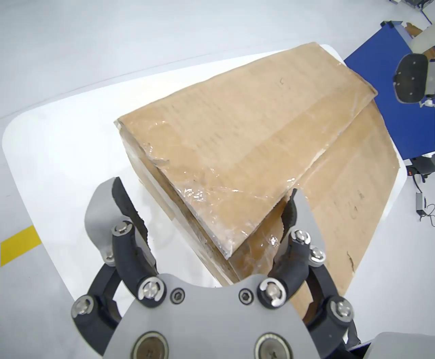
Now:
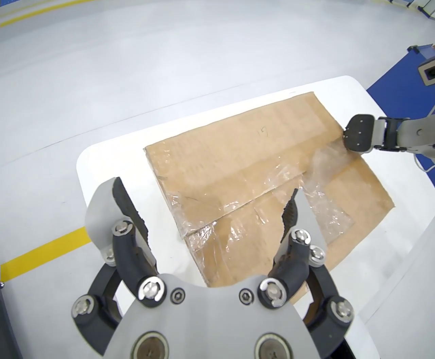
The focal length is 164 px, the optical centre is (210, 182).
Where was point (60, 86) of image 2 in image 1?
out of view
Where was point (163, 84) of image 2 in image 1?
[121, 47]
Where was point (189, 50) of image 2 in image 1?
[151, 9]
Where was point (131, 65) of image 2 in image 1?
[79, 24]
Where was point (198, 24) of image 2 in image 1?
out of view
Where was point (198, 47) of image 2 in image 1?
[161, 6]
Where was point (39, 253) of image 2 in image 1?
out of view
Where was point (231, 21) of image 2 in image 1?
out of view
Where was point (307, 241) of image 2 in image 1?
on the gripper
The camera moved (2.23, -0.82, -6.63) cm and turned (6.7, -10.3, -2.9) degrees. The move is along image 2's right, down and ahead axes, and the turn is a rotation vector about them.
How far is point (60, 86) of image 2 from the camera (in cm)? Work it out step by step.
In image 1: out of view, so can't triangulate
Depth by eye ≈ 111.1 cm
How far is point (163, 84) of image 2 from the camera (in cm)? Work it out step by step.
In image 1: (121, 47)
Lens distortion: too large to triangulate
Depth by eye ≈ 123.4 cm
